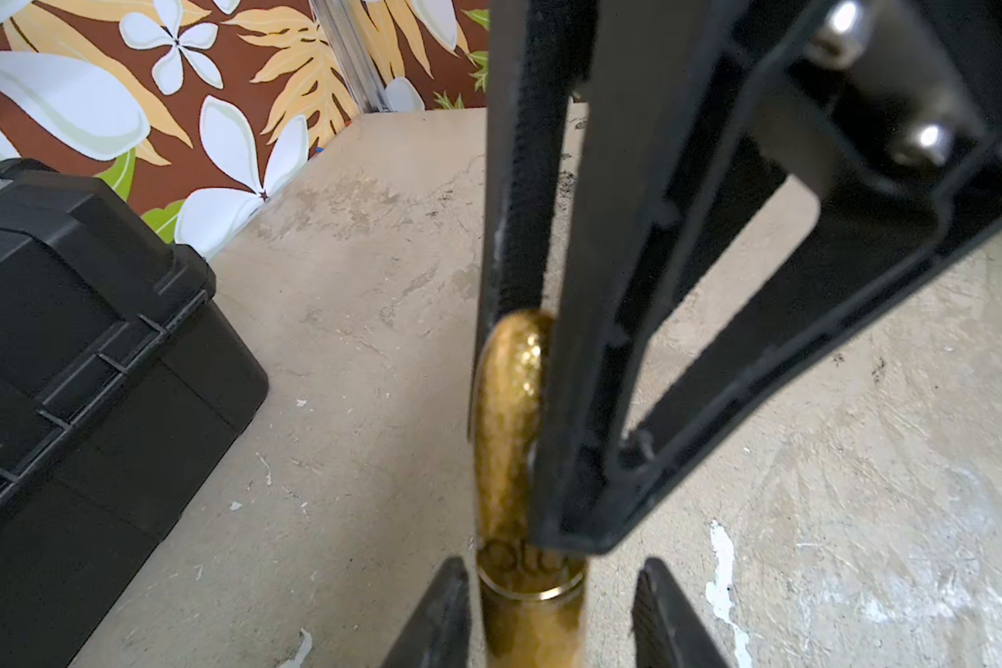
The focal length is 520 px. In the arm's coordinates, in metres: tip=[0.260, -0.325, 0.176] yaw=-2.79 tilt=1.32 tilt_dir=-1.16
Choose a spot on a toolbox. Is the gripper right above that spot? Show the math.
Toolbox: at (44, 384)
Spot straight below the gripper: (557, 587)
Gap right in the picture: about -0.261 m
Gap up in the picture: about 0.122 m
Picture right, in the arm's axes = (cos(yaw), sin(yaw)) = (cos(-2.79), sin(-2.79)) = (-0.939, -0.344)
Picture up, in the arm's axes = (-sin(yaw), cos(yaw)) = (0.344, -0.939)
Move = gap right * picture right + gap up * picture up = -0.261 * (-0.939, -0.344) + 0.122 * (0.344, -0.939) = (0.287, -0.025) m
New position = tip + move = (0.260, -0.325) + (0.287, -0.025) = (0.547, -0.350) m
Length of the move = sqrt(0.287^2 + (-0.025)^2) = 0.288 m
Lined up (within 0.02 m)? 0.288 >= 0.02, so no
